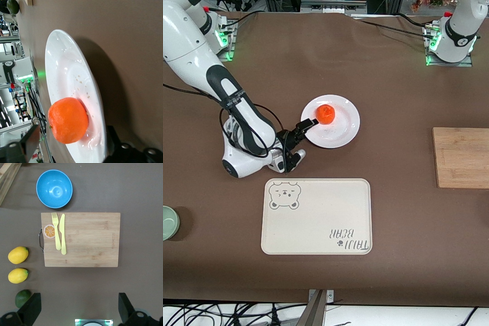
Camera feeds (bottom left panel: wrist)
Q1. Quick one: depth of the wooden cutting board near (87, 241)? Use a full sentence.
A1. The range from the camera to the wooden cutting board near (87, 241) is 563 mm.

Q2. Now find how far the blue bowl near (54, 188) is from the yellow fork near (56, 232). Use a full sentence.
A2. The distance separating the yellow fork near (56, 232) and the blue bowl near (54, 188) is roughly 175 mm.

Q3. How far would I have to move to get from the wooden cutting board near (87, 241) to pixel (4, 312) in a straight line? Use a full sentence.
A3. The distance separating the wooden cutting board near (87, 241) and pixel (4, 312) is roughly 553 mm.

